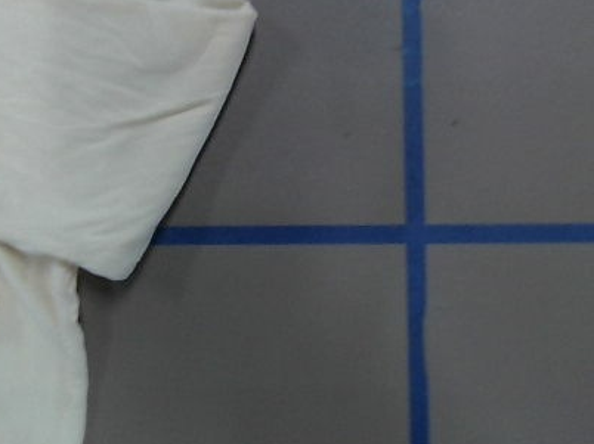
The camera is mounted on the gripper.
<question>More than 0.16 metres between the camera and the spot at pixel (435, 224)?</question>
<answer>Yes</answer>
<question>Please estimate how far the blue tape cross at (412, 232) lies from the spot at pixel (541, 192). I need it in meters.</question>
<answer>Approximately 0.062 metres</answer>
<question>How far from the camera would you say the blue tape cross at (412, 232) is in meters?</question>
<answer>Approximately 0.327 metres</answer>
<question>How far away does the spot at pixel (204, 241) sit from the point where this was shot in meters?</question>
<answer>Approximately 0.341 metres</answer>
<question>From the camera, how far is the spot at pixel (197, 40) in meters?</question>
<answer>Approximately 0.328 metres</answer>
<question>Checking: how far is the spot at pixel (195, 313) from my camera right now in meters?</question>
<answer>Approximately 0.343 metres</answer>
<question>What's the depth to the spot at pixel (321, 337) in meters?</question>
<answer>Approximately 0.335 metres</answer>
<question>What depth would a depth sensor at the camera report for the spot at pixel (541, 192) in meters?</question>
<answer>Approximately 0.318 metres</answer>
